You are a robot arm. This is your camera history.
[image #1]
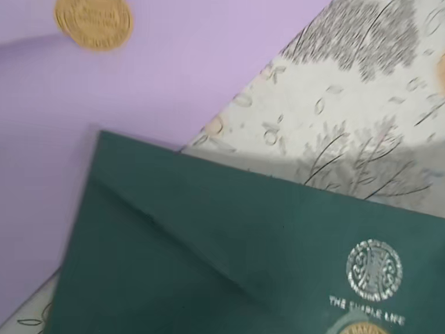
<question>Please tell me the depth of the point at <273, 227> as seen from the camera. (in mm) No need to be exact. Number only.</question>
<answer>145</answer>
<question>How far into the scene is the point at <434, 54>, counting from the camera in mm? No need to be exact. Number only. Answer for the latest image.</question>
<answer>203</answer>
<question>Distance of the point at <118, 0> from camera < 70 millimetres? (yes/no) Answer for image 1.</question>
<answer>no</answer>
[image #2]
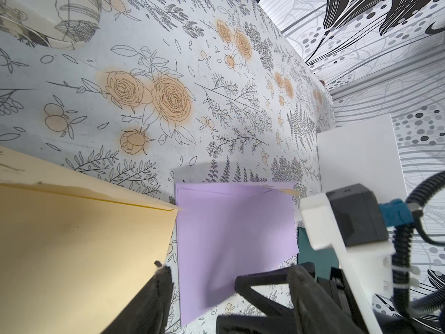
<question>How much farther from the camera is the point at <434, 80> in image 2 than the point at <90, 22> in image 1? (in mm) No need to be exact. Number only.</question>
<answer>372</answer>
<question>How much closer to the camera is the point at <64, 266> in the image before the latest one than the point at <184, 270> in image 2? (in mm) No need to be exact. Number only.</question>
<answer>22</answer>
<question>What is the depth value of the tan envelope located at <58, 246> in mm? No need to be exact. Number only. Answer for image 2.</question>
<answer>108</answer>
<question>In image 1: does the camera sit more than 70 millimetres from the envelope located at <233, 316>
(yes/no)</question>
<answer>yes</answer>
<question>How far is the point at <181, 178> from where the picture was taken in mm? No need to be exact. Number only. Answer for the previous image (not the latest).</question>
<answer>147</answer>
